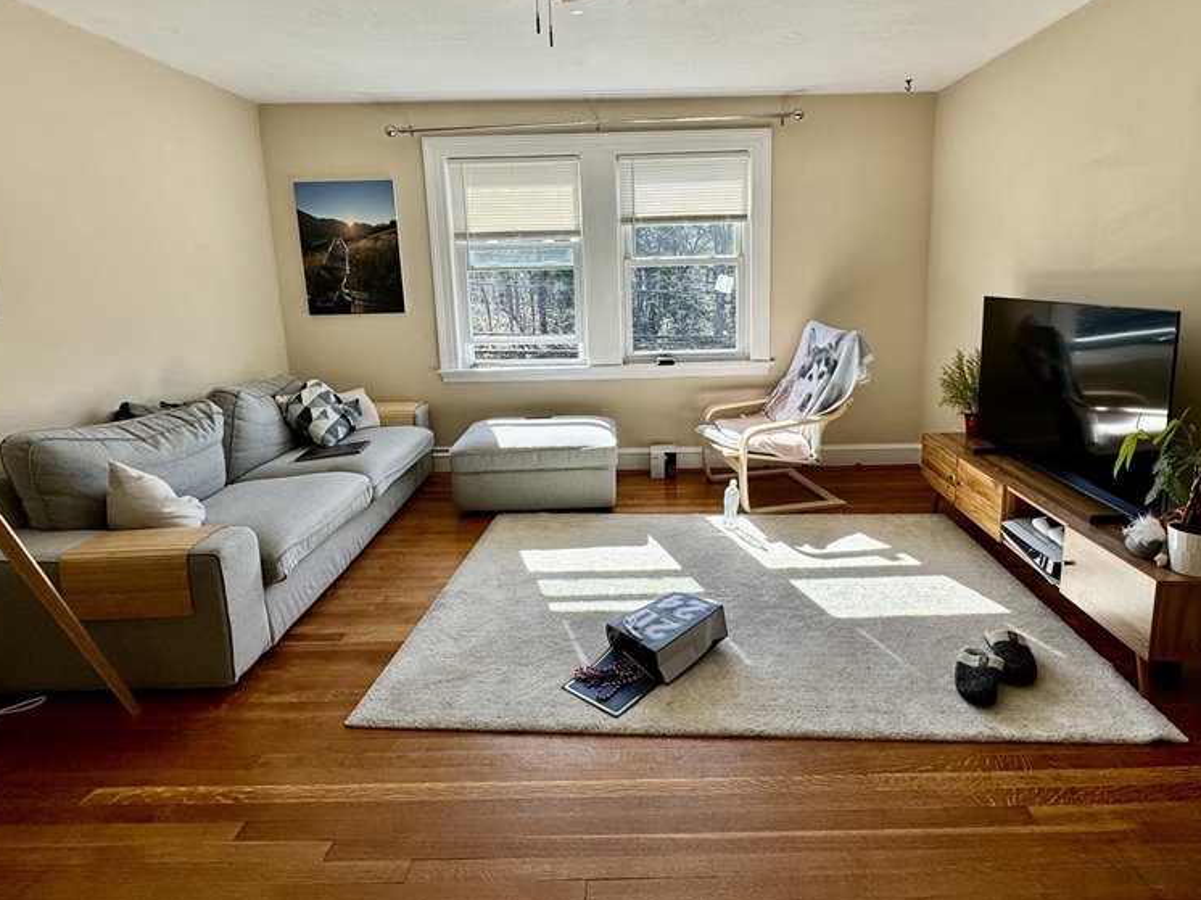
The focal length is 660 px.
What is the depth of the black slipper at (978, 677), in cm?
206.1
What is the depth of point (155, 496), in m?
2.328
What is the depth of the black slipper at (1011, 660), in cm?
213.5
